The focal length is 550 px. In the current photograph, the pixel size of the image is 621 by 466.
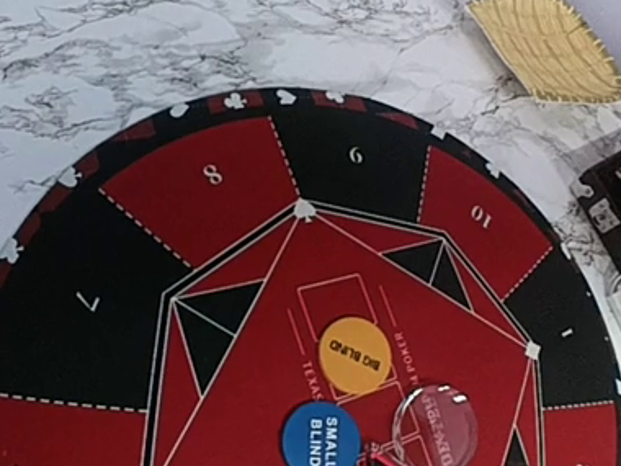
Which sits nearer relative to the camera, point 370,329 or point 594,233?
point 370,329

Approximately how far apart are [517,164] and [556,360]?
179 mm

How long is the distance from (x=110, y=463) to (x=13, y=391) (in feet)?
0.210

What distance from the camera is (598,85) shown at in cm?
56.8

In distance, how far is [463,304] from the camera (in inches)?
15.14

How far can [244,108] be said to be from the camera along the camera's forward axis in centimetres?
38.6

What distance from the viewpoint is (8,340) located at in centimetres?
26.3

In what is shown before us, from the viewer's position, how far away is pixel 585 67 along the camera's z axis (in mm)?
586

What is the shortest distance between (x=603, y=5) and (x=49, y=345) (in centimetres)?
81.6

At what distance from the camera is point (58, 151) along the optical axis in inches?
12.68

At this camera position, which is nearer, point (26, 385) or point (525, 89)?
point (26, 385)

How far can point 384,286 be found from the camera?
1.202 feet

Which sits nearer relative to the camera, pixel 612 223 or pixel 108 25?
pixel 108 25

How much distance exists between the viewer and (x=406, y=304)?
14.44 inches

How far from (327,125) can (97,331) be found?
0.734ft

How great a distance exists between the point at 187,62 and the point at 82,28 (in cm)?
8.5

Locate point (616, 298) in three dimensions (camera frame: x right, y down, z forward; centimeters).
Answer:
(28.3, 6.1, 45.5)

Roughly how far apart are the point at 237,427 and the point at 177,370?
0.152 ft

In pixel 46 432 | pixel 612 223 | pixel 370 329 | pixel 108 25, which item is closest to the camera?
pixel 46 432

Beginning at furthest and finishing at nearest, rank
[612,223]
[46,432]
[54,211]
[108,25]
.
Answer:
[612,223] > [108,25] > [54,211] > [46,432]

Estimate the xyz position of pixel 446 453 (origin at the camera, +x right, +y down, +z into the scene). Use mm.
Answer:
(89, 141, 330)

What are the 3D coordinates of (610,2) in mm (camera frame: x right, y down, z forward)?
(446, -329, 683)

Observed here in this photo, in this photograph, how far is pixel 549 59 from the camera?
1.878ft
